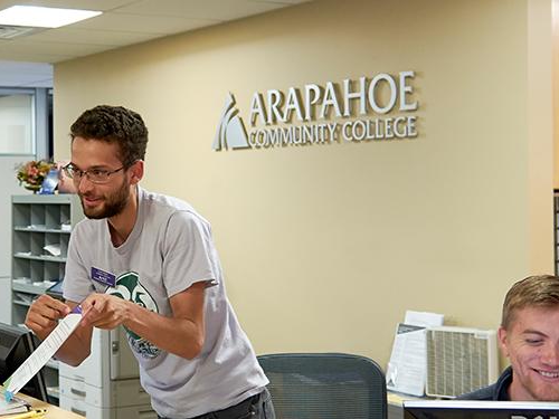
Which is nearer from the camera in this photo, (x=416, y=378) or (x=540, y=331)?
(x=540, y=331)

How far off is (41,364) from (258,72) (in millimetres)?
3874

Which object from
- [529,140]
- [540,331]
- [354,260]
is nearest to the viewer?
[540,331]

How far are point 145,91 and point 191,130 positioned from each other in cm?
55

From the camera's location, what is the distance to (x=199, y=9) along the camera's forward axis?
220 inches

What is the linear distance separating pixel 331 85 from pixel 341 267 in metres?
0.87

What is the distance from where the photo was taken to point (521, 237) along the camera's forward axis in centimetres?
458

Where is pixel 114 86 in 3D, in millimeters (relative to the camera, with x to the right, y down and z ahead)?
(-1051, -789, 7119)

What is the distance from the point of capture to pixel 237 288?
618 cm

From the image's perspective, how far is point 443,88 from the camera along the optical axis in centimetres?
488

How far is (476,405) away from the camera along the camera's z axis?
5.42 ft

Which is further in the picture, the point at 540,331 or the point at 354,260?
the point at 354,260

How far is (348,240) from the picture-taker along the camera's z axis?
537 centimetres

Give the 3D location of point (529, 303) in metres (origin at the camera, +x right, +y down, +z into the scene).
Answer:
(0.46, 0.18, 2.19)

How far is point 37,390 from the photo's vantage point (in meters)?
2.63

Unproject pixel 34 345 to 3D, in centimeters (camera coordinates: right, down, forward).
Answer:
(-63, 35, 286)

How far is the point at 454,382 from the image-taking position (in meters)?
4.69

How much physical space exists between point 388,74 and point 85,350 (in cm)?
279

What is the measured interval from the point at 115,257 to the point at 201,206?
12.4 ft

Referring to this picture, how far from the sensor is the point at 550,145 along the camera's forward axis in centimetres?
458

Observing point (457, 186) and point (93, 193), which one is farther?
point (457, 186)

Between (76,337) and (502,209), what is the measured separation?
8.17ft

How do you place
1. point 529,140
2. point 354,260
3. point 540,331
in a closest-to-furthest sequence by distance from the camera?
1. point 540,331
2. point 529,140
3. point 354,260
